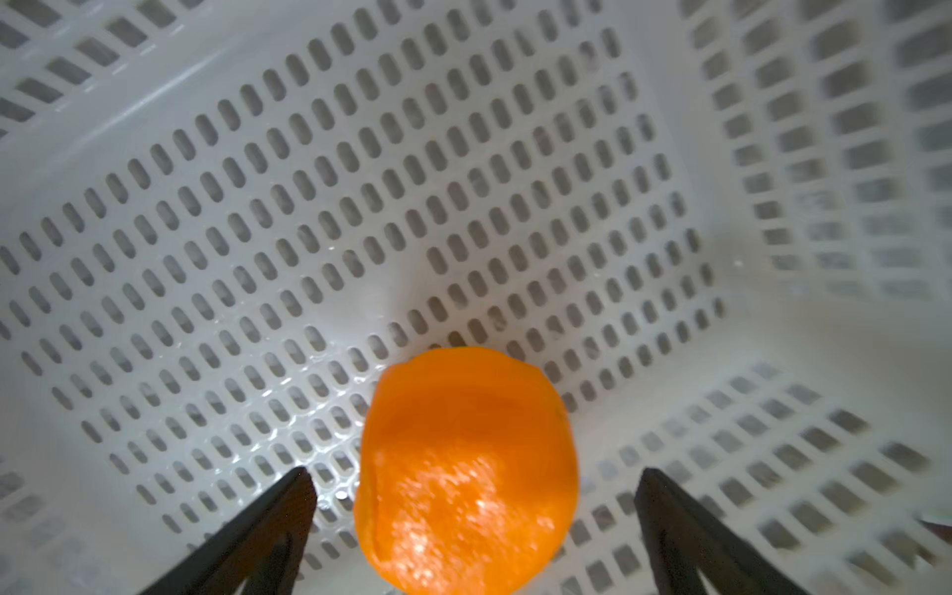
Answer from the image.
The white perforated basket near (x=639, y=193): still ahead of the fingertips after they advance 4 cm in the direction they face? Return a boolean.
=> True
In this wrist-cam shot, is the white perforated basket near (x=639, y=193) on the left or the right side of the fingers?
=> Right
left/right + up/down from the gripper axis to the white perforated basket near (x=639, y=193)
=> Right 6.5 cm, up 6.3 cm
